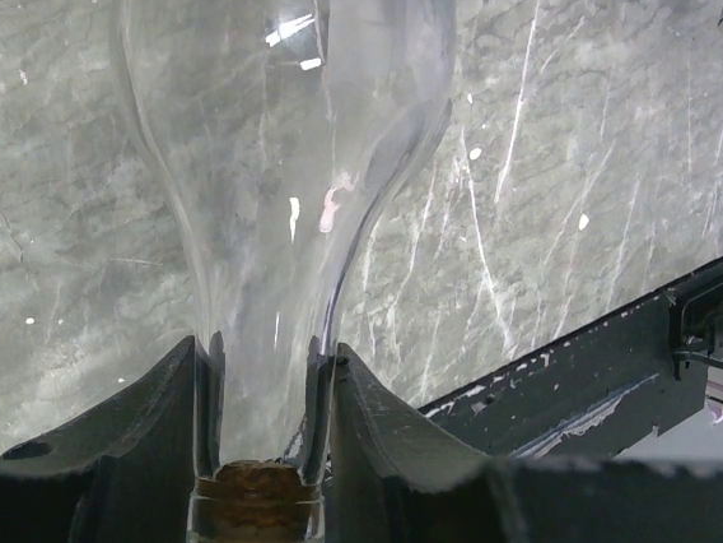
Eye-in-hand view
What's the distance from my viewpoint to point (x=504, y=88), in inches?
12.3
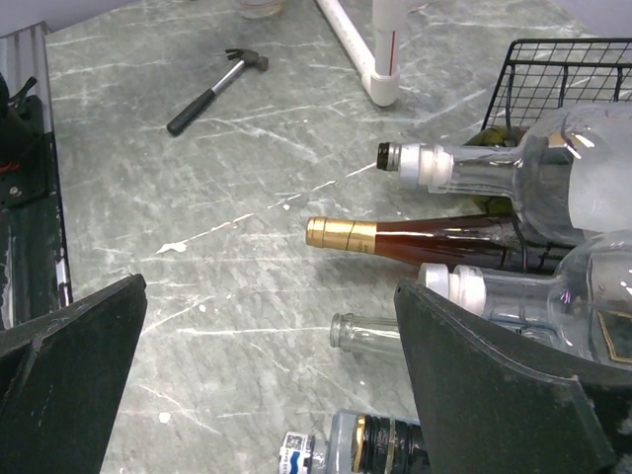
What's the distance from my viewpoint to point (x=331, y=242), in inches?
15.3
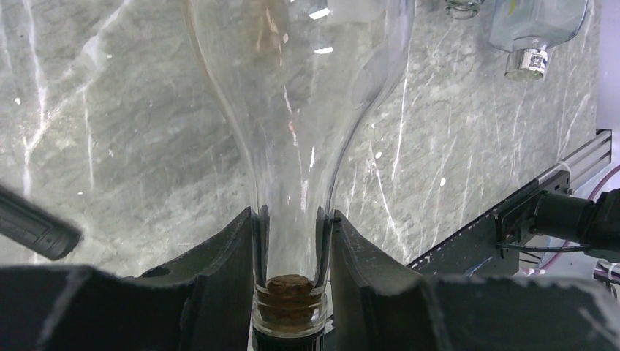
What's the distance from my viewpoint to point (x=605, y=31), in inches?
21.6
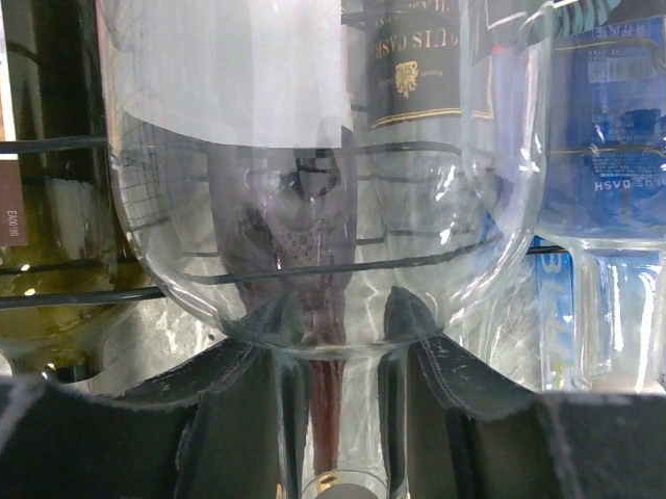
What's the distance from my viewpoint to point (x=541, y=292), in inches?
11.3
